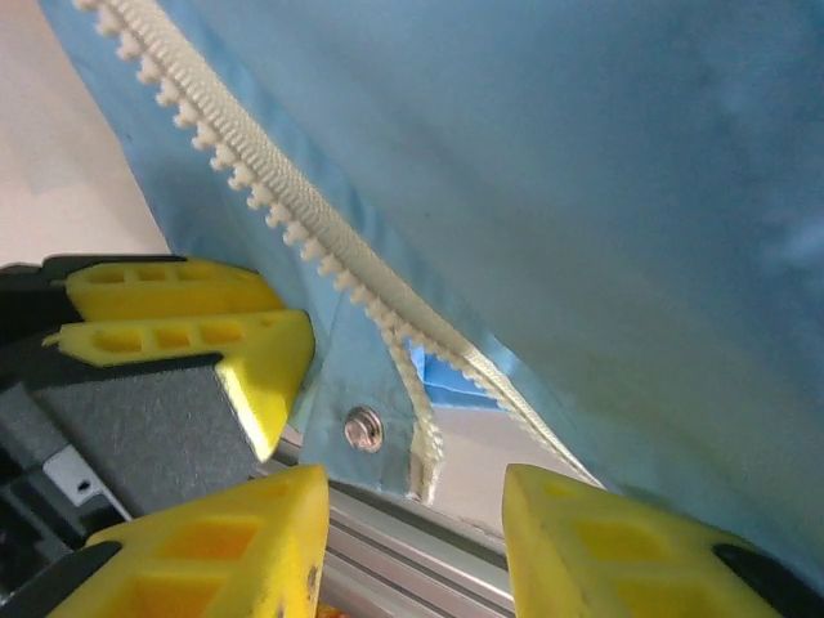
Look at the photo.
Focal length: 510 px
Homework: given the wrist camera view, must the robot's hand move up or down to point directly at the whitish toothed zipper strip near (384,308)? -> Up
How far must the end effector move forward until its tips are level with the whitish toothed zipper strip near (384,308)? (Unit: millimeters) Roughly is fine. Say it as you would aloud. -> Twenty-three millimetres
side-to-side offset of the whitish toothed zipper strip near (384,308) from fingertips
(Unit: millimeters) Roughly is fine. Say it as you would aloud. -> Seven millimetres to the left
